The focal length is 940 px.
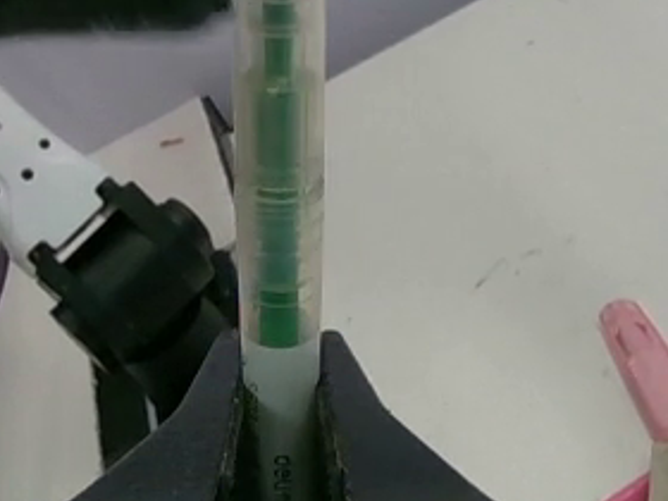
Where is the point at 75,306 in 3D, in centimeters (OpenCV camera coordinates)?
(-12.9, 2.8, 46.2)

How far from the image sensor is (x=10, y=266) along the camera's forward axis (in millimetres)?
736

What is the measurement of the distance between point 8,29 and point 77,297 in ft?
1.204

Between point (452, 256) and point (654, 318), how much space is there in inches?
5.05

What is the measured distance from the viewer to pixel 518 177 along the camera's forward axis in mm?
590

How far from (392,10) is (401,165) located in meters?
0.190

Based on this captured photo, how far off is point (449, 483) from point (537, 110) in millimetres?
559

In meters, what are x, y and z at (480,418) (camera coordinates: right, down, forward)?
(0.075, 0.086, 0.488)

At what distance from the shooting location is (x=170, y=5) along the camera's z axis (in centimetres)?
8.9

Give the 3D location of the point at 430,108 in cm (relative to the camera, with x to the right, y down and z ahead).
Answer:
(6.8, -10.1, 66.9)

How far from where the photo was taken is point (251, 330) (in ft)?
0.351

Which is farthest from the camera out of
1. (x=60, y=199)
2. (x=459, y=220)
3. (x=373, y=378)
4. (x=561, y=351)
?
(x=459, y=220)

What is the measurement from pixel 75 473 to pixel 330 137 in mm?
296

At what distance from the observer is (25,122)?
46.4 cm

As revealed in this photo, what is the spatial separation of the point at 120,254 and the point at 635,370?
0.848 feet

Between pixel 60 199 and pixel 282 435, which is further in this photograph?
pixel 60 199

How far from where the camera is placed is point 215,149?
72.9 centimetres

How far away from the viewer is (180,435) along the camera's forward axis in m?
0.100

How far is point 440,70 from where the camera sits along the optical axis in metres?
0.691

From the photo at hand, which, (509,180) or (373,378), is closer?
(373,378)

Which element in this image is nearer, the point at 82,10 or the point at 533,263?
the point at 82,10

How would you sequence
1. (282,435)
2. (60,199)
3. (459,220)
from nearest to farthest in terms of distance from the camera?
(282,435), (60,199), (459,220)

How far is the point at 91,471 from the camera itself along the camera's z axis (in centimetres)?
56.7
